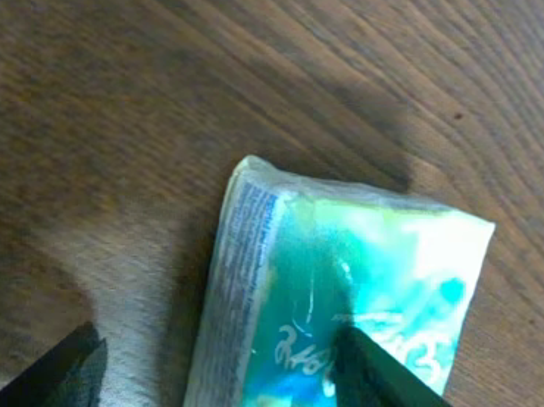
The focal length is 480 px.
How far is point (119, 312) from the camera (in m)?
0.100
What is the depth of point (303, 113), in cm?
10.8
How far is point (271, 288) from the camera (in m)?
0.088
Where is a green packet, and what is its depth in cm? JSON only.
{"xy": [338, 253], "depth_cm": 9.2}
